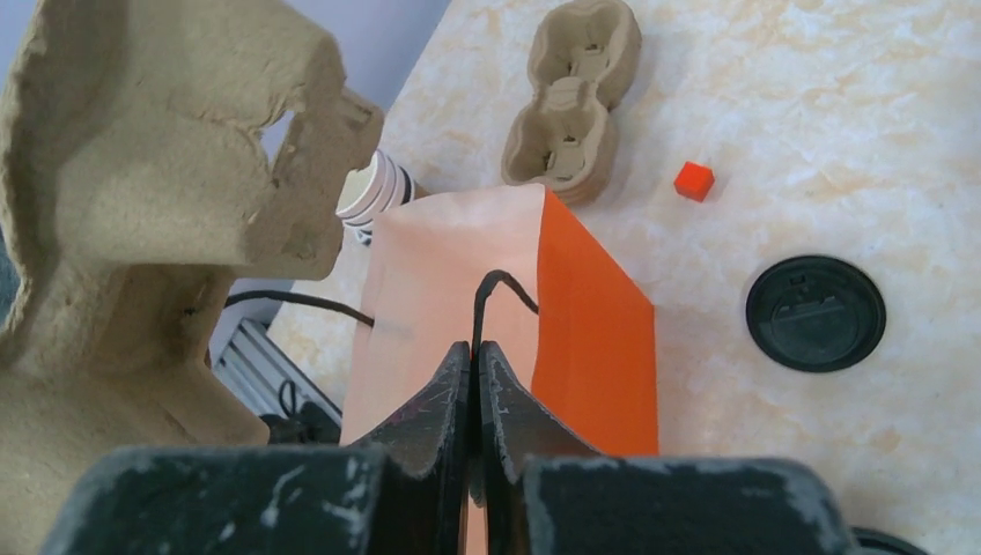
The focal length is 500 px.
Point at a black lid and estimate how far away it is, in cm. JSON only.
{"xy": [816, 306], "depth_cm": 39.2}
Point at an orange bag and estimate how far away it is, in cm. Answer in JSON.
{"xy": [455, 236], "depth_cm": 27.6}
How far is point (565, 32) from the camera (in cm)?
53.0
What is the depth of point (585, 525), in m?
0.031
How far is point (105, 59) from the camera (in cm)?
10.5
